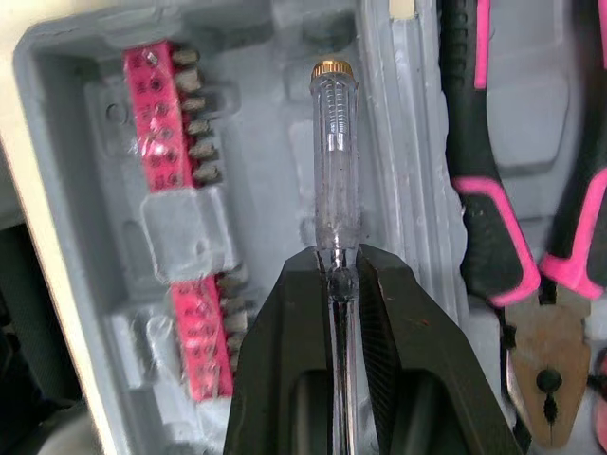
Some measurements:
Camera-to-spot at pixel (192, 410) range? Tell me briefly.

Close to 5.7 in.

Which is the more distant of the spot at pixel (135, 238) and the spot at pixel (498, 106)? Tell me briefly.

The spot at pixel (135, 238) is farther.

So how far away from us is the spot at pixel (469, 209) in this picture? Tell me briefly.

I'd estimate 4.6 in.

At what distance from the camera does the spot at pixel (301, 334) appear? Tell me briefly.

Somewhere near 2.5 in.

